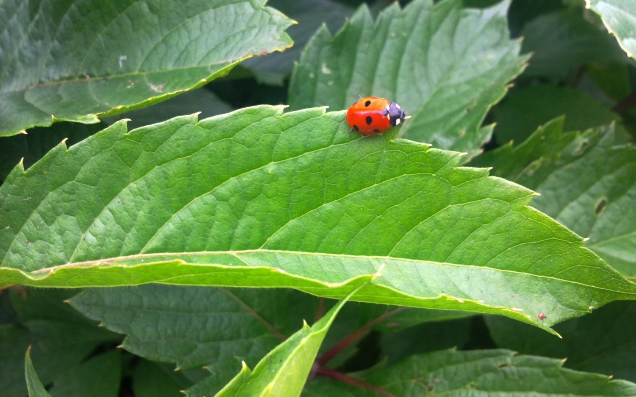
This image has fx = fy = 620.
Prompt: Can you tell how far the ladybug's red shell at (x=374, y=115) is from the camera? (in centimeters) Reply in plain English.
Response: The camera sees the ladybug's red shell at (x=374, y=115) at a depth of 8.1cm.

